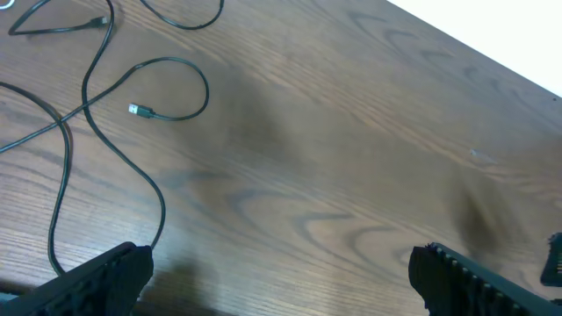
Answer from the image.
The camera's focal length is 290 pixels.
Input: What's the distance from my viewpoint to the point at (56,46), in m?
Output: 0.403 metres
Input: Find which of the point at (37,138) and the point at (510,74) lies farther from the camera.
Output: the point at (510,74)
Input: From this vantage point, how far off is the point at (233,273), in m?
Output: 0.402 metres
Input: Find the distance between the point at (37,138) and the point at (529,54). Report lengths in m.
Output: 1.038 metres
Input: Report the depth value at the point at (529,54). Report lengths in m.
Output: 0.718 metres
